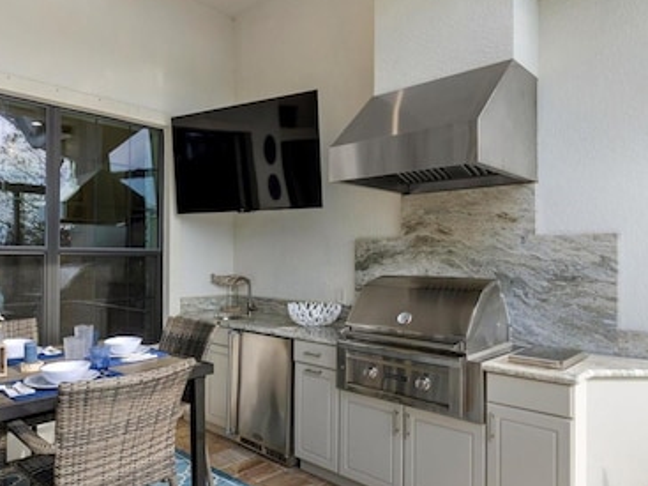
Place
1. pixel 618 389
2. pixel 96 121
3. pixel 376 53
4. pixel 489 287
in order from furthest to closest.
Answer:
pixel 96 121
pixel 376 53
pixel 489 287
pixel 618 389

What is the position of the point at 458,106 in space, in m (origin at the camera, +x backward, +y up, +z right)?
(-2.59, 0.66, 0.65)

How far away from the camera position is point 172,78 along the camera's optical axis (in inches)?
167

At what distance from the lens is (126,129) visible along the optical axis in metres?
4.00

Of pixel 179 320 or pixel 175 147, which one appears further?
pixel 175 147

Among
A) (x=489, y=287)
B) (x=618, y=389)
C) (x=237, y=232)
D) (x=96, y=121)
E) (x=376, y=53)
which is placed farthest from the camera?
(x=237, y=232)

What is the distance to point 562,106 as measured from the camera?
9.33 feet

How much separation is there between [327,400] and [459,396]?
0.87 m

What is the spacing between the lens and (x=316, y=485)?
2.94m

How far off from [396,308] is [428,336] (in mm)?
333

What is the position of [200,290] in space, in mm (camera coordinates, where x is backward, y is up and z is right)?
(-4367, -425, -1088)

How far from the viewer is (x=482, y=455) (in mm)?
2329

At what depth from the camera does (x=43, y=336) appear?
3.37 m

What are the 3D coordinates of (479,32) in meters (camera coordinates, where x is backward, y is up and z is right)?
(-2.83, 1.10, 0.81)

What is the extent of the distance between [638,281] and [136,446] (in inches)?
95.3

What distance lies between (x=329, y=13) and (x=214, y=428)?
130 inches

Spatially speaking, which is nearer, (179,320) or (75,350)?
(75,350)

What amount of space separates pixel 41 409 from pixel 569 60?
2986 mm

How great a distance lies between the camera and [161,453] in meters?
1.87

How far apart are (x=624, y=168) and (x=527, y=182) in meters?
0.45

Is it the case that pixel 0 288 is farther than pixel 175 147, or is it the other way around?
pixel 175 147

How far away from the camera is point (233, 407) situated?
139 inches

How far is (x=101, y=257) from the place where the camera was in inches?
150
